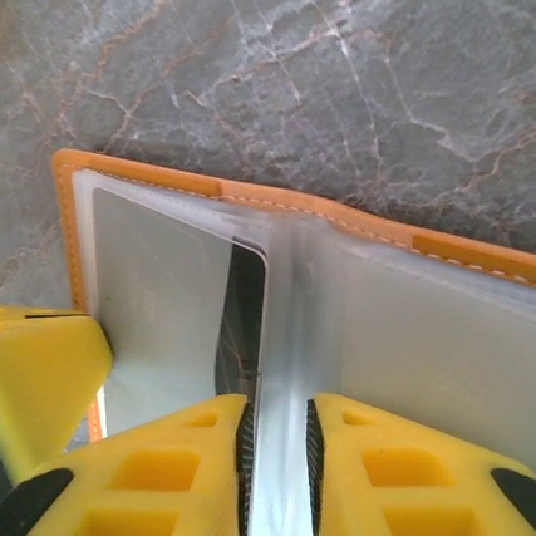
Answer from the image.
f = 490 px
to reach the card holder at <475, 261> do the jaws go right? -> Yes
